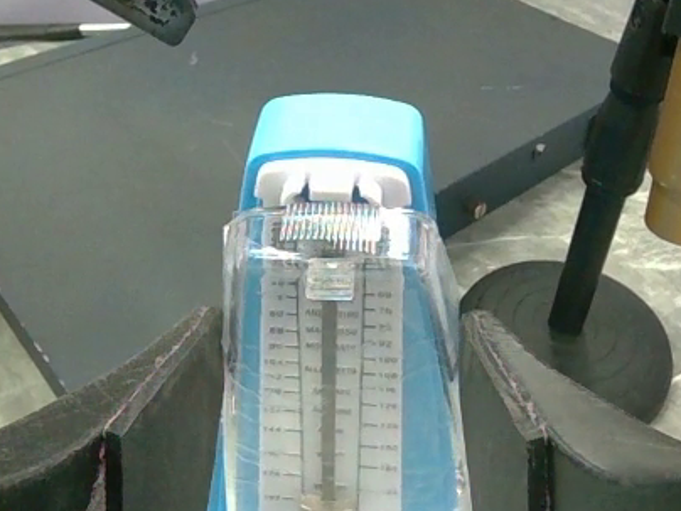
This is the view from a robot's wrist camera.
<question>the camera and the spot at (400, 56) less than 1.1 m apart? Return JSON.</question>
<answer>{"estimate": true}</answer>
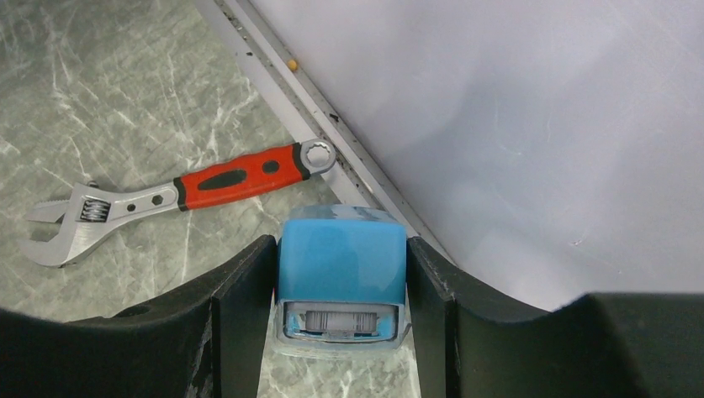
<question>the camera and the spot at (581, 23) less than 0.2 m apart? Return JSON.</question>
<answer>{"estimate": true}</answer>
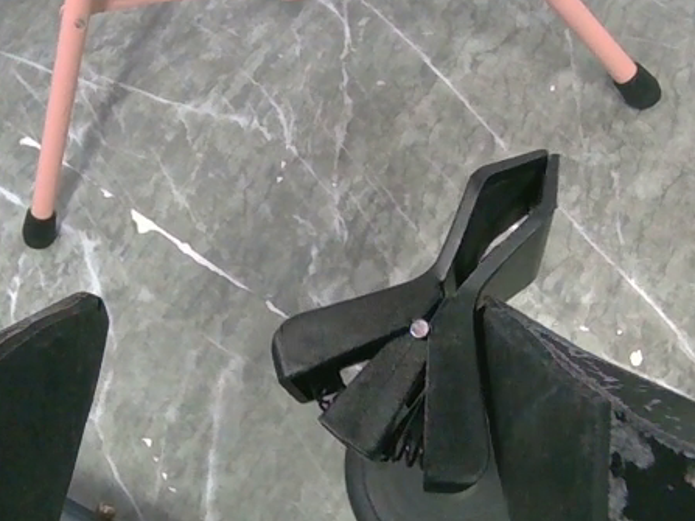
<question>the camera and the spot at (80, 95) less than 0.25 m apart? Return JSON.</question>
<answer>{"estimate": false}</answer>
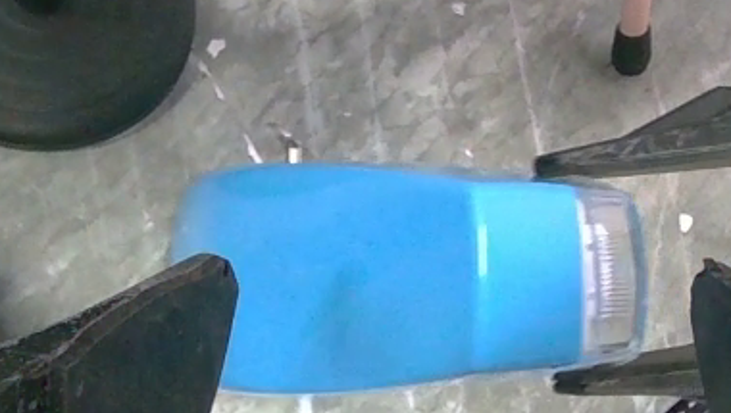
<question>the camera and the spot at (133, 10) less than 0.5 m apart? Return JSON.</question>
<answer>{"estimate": true}</answer>
